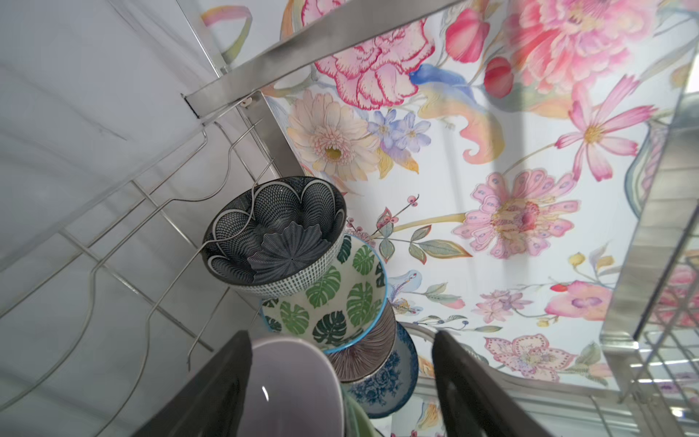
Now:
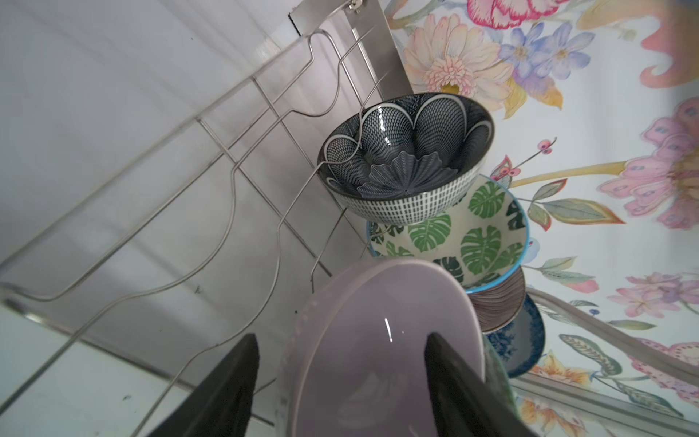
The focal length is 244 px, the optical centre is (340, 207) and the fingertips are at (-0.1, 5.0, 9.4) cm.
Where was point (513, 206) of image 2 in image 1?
[379, 267]
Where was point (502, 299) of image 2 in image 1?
[383, 342]
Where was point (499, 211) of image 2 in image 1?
[371, 270]
